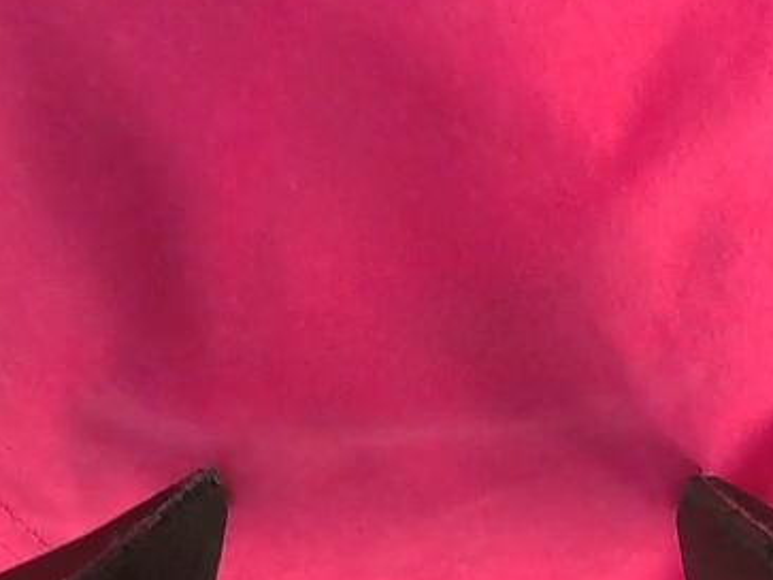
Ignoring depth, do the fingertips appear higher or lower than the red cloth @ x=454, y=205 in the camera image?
The fingertips are lower in the camera image.
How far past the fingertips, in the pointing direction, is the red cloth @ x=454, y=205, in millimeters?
22 mm more.
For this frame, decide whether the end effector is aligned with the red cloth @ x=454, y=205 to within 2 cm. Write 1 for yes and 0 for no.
0
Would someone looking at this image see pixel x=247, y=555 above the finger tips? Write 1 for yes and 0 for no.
0.
